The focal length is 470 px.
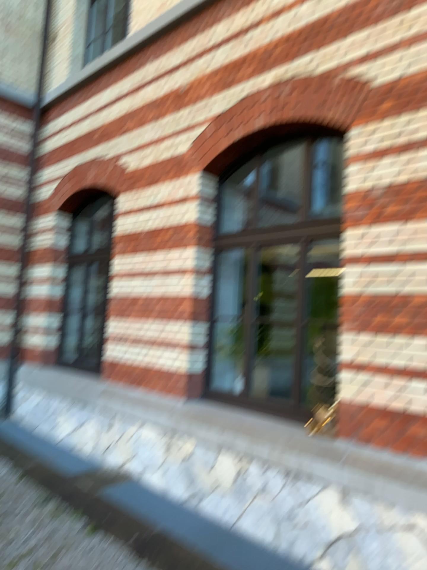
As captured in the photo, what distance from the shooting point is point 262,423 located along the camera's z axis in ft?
13.2

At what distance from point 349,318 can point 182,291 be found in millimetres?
1978

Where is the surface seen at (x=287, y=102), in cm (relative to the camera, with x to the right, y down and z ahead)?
(66, -156, 415)

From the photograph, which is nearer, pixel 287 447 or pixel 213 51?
pixel 287 447

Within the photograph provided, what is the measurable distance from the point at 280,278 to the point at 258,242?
0.50 metres

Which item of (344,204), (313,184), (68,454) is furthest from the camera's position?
(68,454)

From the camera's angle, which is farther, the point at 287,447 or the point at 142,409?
the point at 142,409

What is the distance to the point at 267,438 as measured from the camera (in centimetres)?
386

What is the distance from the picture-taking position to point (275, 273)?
14.2 feet

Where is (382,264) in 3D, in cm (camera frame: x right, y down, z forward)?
(121, -10, 332)

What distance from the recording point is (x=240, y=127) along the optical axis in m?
4.57

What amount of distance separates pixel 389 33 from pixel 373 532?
11.6 ft

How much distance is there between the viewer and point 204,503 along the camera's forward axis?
3.91m

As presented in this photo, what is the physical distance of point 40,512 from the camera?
12.6 feet

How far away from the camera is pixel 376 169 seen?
11.3ft

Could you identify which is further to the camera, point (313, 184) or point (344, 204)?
point (313, 184)

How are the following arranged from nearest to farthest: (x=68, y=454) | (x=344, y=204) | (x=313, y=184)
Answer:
1. (x=344, y=204)
2. (x=313, y=184)
3. (x=68, y=454)

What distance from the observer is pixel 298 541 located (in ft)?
11.0

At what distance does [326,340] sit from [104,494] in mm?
2371

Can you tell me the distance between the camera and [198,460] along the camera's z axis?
13.8 feet

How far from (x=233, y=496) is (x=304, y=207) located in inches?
99.5

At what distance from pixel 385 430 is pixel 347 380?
416 mm

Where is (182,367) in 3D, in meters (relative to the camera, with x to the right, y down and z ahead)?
(-0.31, 0.91, 4.82)
